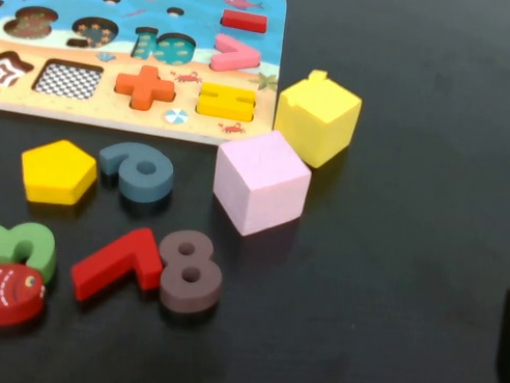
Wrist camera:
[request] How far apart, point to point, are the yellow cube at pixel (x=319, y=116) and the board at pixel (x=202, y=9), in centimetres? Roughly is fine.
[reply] approx. 15 cm
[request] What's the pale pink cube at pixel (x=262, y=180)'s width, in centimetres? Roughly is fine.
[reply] approx. 5 cm
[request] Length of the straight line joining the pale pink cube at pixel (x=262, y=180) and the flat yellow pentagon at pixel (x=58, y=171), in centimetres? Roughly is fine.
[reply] approx. 9 cm
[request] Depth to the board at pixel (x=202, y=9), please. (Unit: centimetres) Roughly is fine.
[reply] approx. 41 cm
